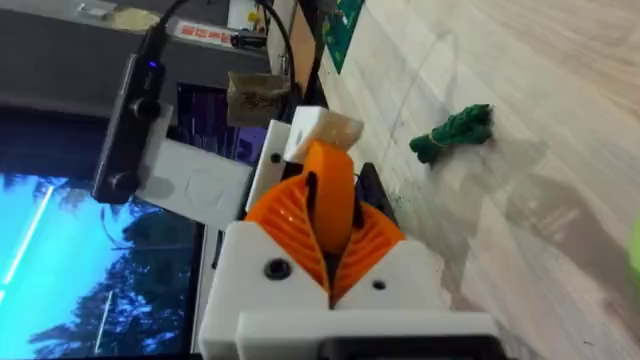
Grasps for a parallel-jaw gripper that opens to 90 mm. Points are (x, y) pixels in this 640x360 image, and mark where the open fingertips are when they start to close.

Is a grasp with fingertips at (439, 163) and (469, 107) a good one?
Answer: No

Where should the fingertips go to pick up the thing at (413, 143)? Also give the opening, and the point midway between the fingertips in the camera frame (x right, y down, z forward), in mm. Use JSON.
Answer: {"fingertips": [[452, 169], [454, 105]], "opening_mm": 62, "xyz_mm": [123, -36, 349]}

